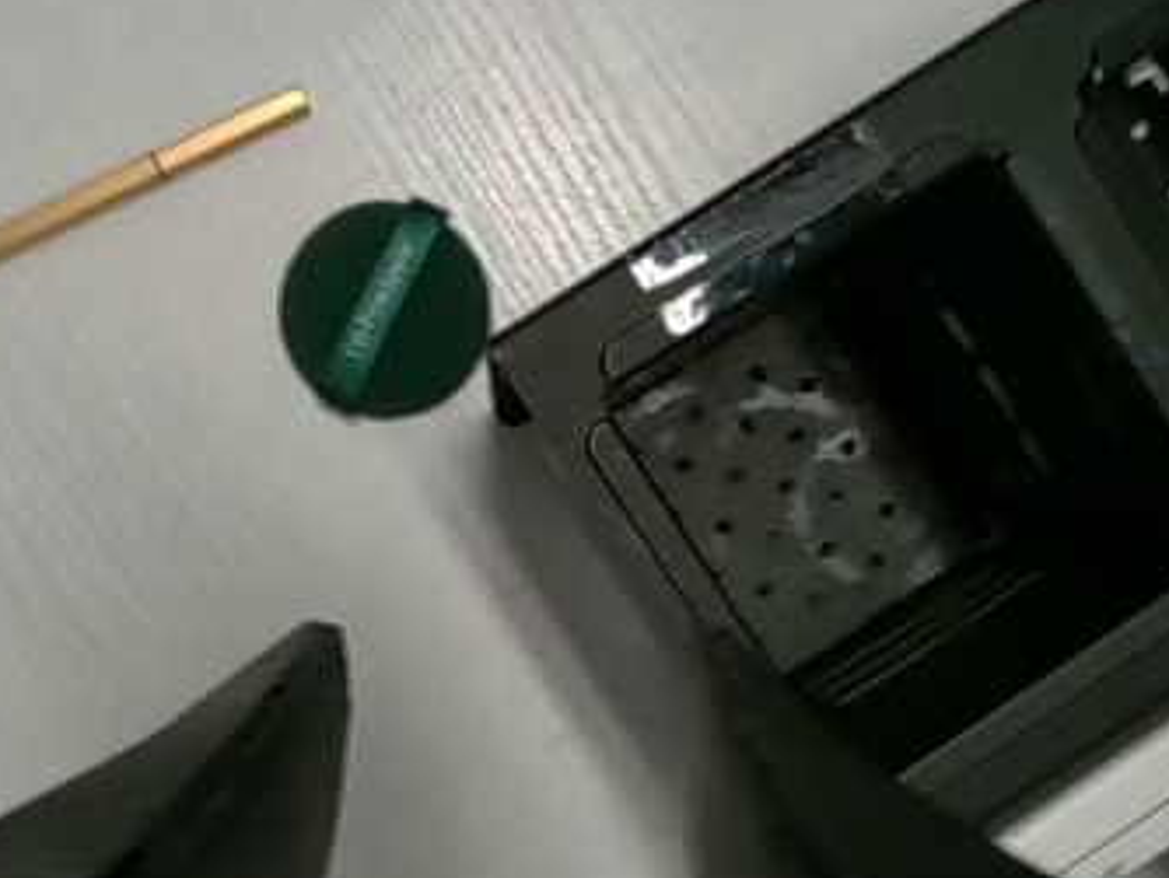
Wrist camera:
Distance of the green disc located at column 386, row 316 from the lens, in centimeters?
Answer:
About 33.1 cm
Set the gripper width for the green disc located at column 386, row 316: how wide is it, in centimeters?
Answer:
About 5.1 cm
